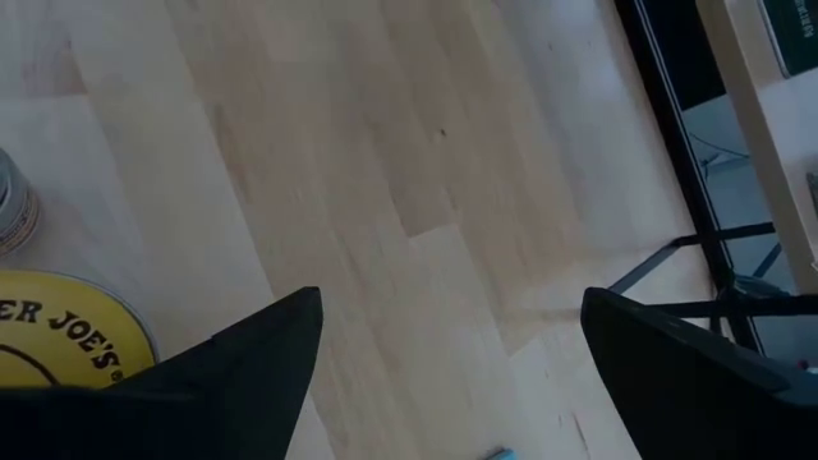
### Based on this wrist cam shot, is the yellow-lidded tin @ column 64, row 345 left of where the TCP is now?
yes

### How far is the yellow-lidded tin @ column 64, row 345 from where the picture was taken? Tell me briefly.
Estimated at 7.7 cm.

